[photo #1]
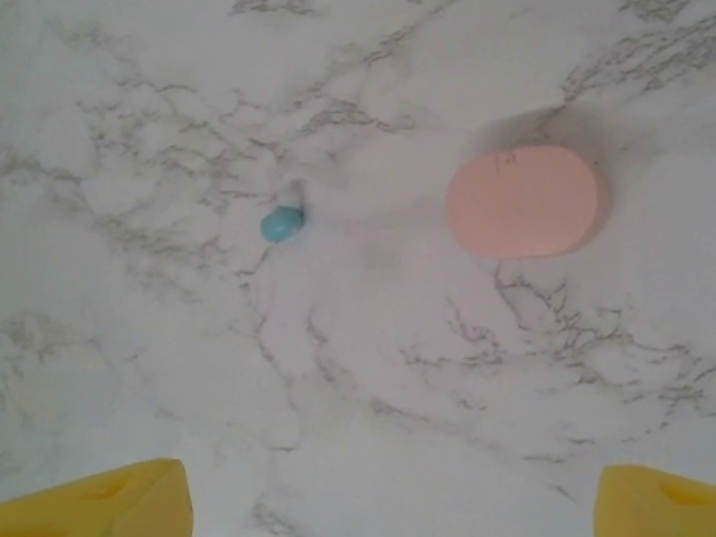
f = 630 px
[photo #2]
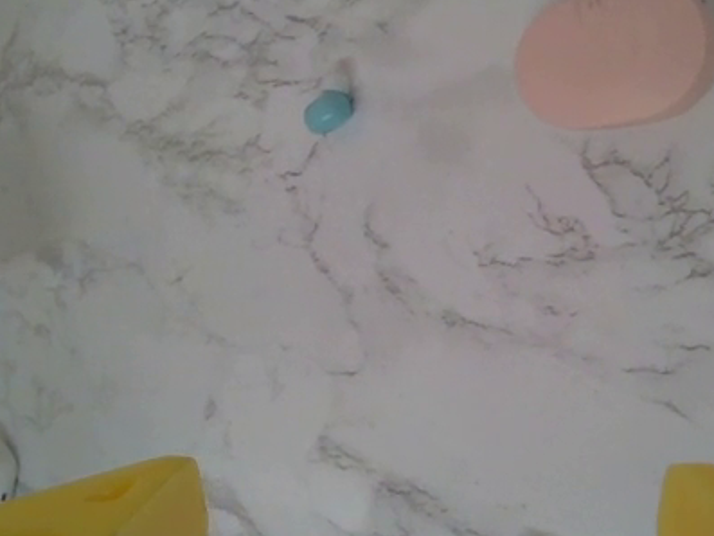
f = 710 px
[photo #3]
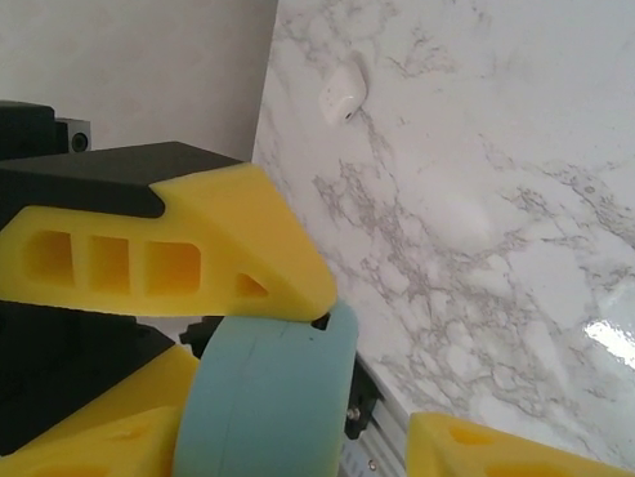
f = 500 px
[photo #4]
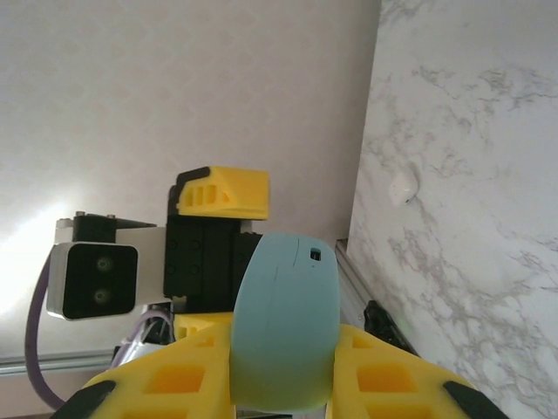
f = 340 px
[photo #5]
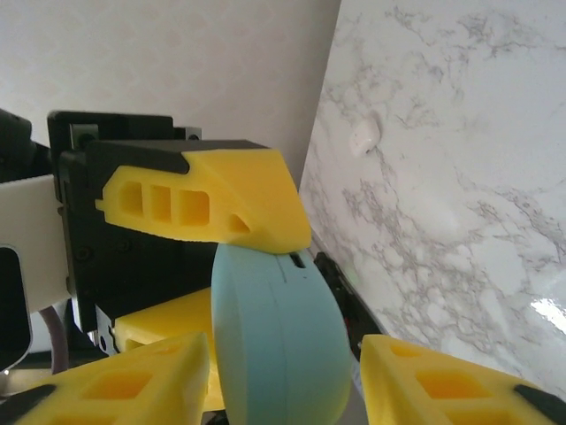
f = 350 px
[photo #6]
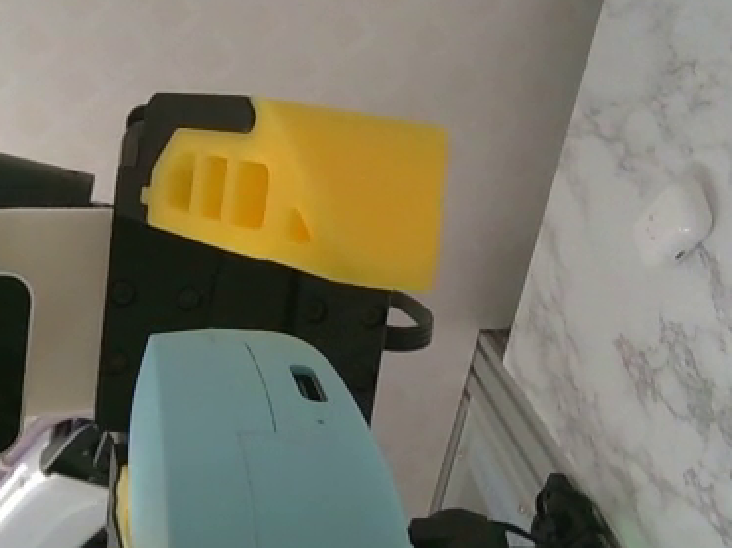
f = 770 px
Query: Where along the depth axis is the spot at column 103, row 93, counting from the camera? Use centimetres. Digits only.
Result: 64.4
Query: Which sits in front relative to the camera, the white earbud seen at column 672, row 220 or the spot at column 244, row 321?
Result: spot at column 244, row 321
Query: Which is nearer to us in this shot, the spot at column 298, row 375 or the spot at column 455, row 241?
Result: spot at column 298, row 375
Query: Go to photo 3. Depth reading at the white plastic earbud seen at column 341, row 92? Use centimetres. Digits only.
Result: 45.2
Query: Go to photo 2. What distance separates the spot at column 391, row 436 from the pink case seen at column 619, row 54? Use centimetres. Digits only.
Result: 18.2
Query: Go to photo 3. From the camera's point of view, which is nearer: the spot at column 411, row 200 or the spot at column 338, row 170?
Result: spot at column 411, row 200
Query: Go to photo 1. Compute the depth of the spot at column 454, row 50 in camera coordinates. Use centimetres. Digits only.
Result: 26.9
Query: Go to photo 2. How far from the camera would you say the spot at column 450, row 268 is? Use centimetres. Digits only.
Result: 27.1
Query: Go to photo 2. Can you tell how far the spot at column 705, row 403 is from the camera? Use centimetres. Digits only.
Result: 21.0
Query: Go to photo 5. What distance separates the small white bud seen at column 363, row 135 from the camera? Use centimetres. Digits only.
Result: 48.8
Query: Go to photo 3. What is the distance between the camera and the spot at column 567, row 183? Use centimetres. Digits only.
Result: 29.4
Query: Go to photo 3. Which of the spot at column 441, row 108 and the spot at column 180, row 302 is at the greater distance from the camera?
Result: spot at column 441, row 108
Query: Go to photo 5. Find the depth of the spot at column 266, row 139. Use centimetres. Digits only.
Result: 72.4
